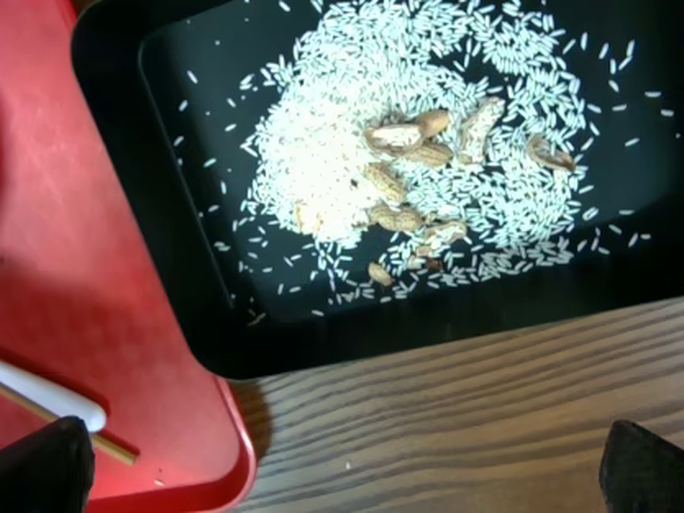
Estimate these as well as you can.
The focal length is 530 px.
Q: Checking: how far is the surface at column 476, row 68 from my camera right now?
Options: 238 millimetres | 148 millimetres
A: 238 millimetres
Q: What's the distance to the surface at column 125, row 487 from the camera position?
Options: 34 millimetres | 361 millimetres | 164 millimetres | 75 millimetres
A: 361 millimetres
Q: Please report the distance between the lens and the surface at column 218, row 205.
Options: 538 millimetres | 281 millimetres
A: 281 millimetres
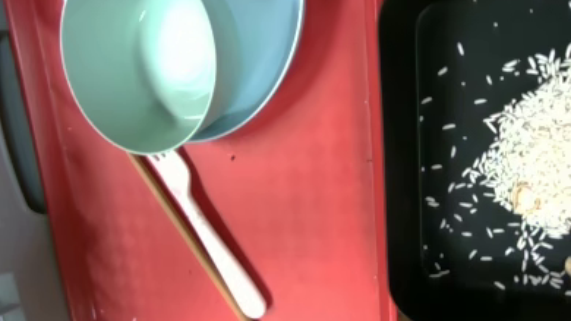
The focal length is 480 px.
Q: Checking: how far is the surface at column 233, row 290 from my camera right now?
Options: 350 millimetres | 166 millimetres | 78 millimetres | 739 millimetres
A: 350 millimetres
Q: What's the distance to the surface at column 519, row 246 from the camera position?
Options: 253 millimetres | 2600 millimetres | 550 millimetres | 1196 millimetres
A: 253 millimetres
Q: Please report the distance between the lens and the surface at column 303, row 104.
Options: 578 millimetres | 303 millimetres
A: 303 millimetres
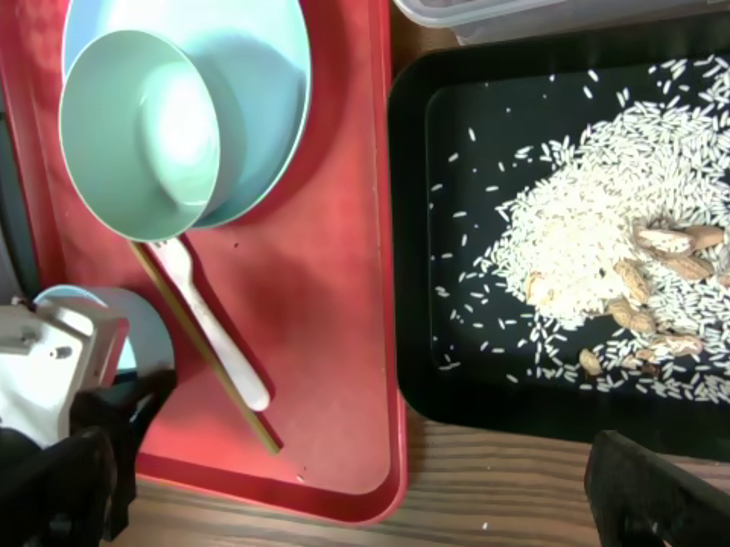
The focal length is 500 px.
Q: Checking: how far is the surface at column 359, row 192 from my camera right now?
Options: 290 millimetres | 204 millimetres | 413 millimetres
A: 290 millimetres
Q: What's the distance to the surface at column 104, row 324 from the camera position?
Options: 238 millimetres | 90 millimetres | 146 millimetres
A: 238 millimetres
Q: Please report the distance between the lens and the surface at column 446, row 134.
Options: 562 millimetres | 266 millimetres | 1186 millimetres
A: 266 millimetres
